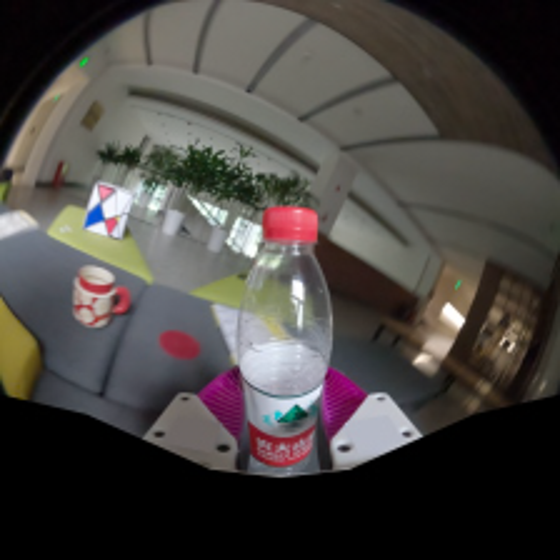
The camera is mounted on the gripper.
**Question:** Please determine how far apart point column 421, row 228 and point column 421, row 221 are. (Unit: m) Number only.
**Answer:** 0.54

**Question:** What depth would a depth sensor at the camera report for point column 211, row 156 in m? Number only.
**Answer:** 3.17

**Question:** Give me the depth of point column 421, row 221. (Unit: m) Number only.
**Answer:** 5.03

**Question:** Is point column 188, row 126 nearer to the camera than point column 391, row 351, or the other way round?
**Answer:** point column 391, row 351

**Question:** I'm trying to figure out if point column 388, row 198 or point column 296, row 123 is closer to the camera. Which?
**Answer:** point column 296, row 123

